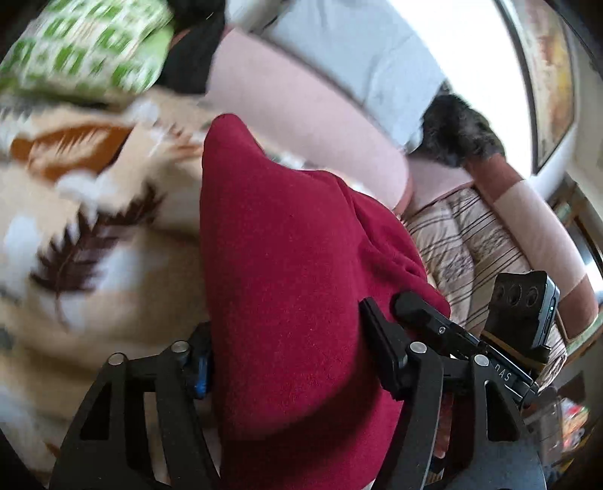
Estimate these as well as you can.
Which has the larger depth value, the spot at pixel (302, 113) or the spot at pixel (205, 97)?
the spot at pixel (302, 113)
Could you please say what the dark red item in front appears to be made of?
It appears to be made of soft, fleece-like fabric.
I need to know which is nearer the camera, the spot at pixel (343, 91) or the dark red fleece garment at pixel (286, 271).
the dark red fleece garment at pixel (286, 271)
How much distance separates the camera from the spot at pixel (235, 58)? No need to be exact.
~31 centimetres
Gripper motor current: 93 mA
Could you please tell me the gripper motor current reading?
93 mA
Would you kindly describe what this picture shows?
Black grippers are positioned around a dark red piece of fabric, with a leaf-patterned blanket and a pink sofa behind it.
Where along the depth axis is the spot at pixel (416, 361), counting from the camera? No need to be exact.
~7 centimetres
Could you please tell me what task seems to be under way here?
Handling a piece of cloth
